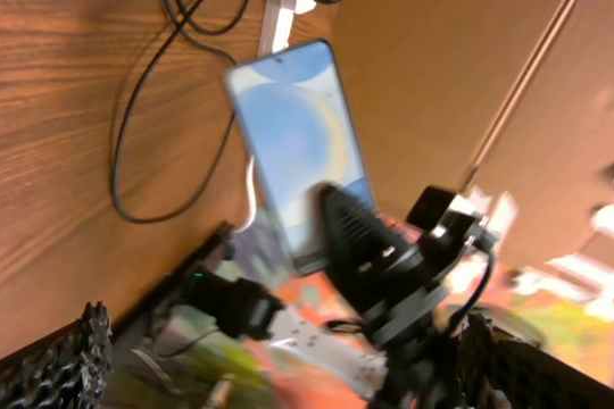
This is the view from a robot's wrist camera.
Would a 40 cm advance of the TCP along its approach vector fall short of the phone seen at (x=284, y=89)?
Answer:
No.
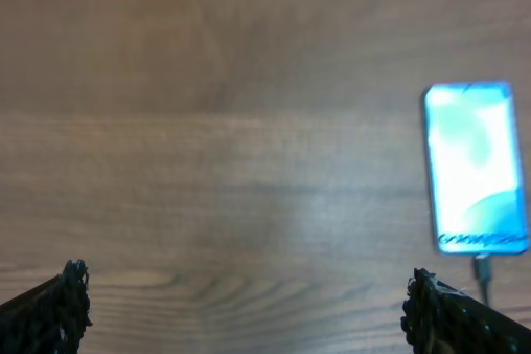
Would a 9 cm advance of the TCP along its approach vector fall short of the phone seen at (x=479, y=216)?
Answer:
Yes.
